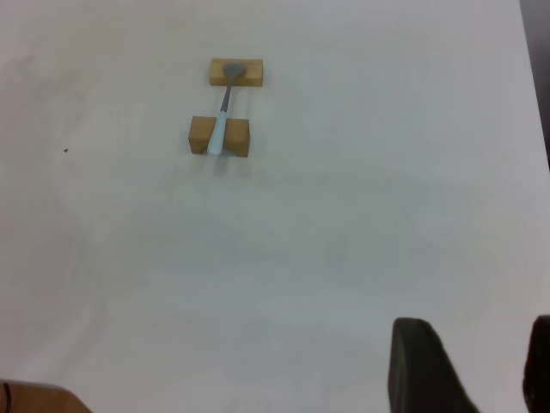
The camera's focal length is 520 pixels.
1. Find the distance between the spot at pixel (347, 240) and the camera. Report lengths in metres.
0.526 metres from the camera.
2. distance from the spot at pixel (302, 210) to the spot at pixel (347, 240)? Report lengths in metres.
0.056 metres
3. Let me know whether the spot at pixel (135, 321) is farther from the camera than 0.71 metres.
no
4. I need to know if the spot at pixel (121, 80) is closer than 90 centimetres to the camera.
yes
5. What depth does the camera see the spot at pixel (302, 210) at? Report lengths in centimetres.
Somewhere near 54.4 centimetres.
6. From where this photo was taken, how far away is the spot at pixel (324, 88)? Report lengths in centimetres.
Its depth is about 62.7 centimetres.
